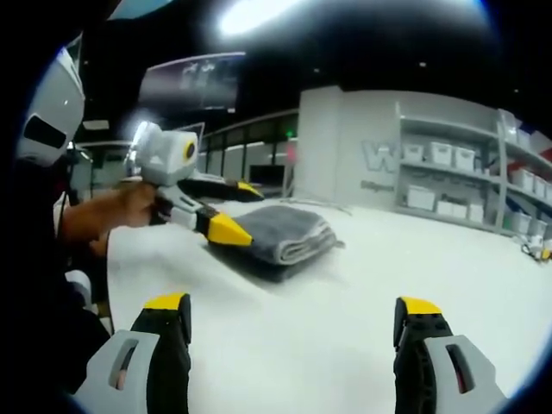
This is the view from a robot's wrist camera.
| the point at (216, 135) distance to camera | 4.8 metres |
| the point at (302, 133) depth | 3.2 metres |
| the point at (209, 337) ↔ the point at (302, 133) distance | 3.5 metres |
| range offset the point at (391, 97) behind the point at (407, 270) | 1.9 metres |
| viewer distance to the point at (182, 228) | 0.4 metres |
| farther from viewpoint the point at (209, 337) vs the point at (376, 111) | The point at (376, 111) |
